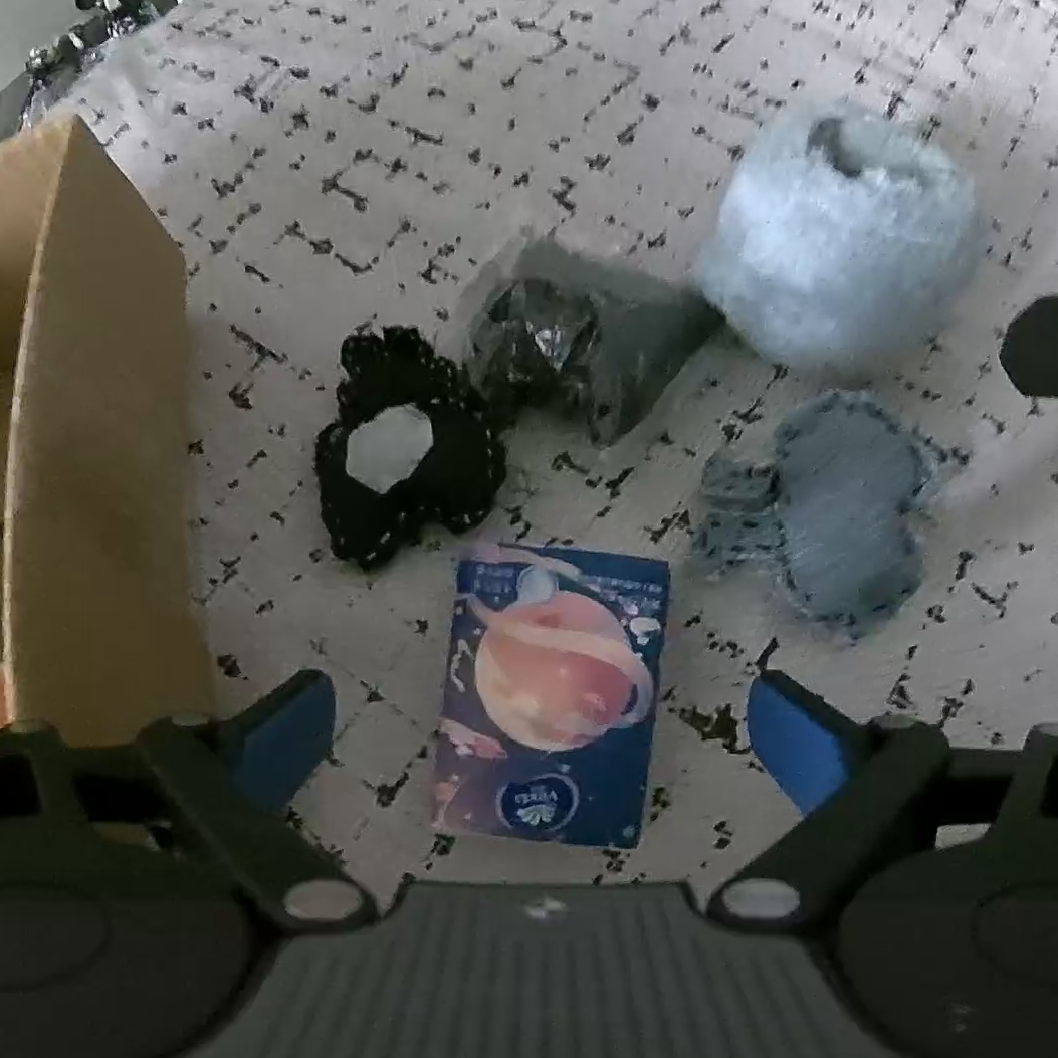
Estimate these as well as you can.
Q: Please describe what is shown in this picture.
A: The picture shows a gripper with blue-padded jaws facing several small items, including a printed packet, a black item with a white patch, a dark translucent plastic item, a grey-blue stitched item and a fluffy pale ball, with a brown cardboard object at the left.
Q: Verify: width of the object located at (406, 456) > 0.1 m? Answer yes or no.
A: No
Q: Give me the depth of the object located at (406, 456).
A: Somewhere near 0.205 m.
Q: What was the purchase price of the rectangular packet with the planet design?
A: The photo does not show what the packet cost, so its price cannot be determined.
Q: what is distance between the fluffy pale blue ball located at (847, 249) and the open cardboard box located at (68, 394)
A: It's about 0.194 m.
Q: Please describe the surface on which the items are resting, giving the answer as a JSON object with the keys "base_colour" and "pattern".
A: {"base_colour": "off-white or light grey", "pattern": "broken dark lines and specks"}
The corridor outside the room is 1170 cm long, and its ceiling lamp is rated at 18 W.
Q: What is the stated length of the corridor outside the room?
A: 1170 cm.
Q: hey which is further back, the fluffy pale blue ball located at (847, 249) or the open cardboard box located at (68, 394)
A: I'd go with the fluffy pale blue ball.
